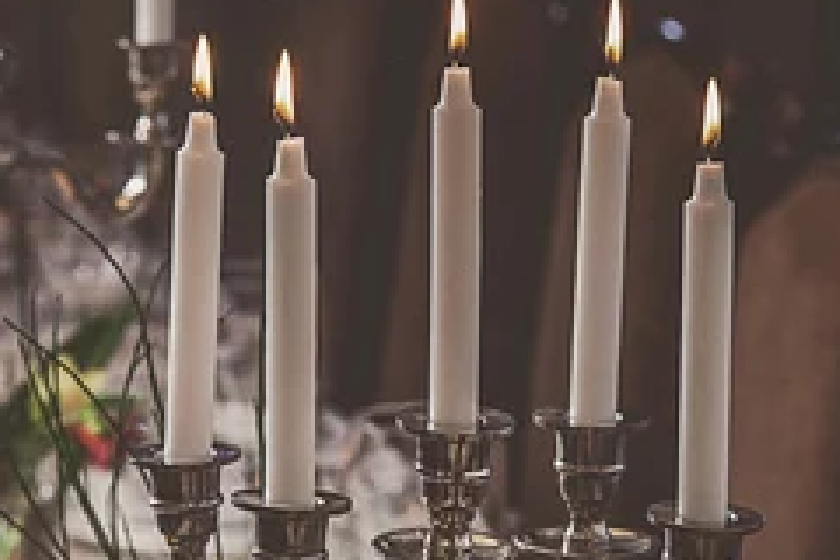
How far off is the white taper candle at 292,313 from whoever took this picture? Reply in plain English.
As far as I can tell, the white taper candle at 292,313 is 1.68 metres from the camera.
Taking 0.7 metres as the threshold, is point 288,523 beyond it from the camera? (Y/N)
Y
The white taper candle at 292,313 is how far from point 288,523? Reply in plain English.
Measured in 3D, the distance from point 288,523 to the white taper candle at 292,313 is 0.07 metres.
